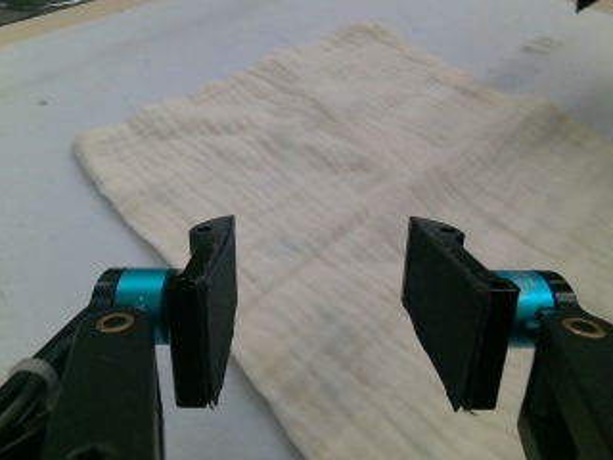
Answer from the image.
- is the point at (182, 110) further away than 5.6 inches from cam
- Yes
- What distance is there between the point at (94, 242) and the point at (506, 127)? Round it. Spell it out.
- Eleven inches
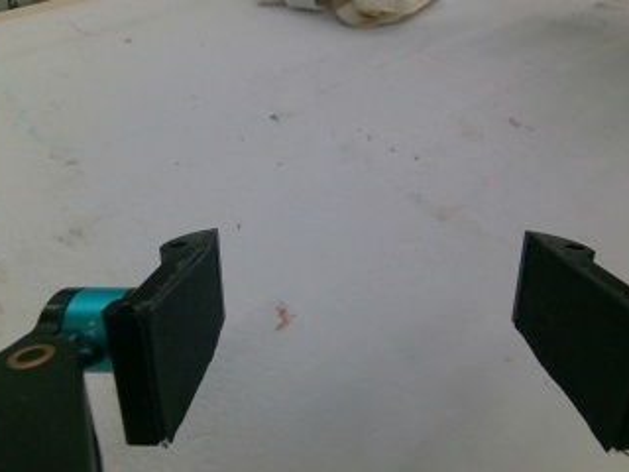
- is the point at (189, 297) further away than 2 inches from cam
- Yes
- What distance is there between the point at (189, 297) and the point at (350, 91)? Round it. Spell it out.
- Nine inches
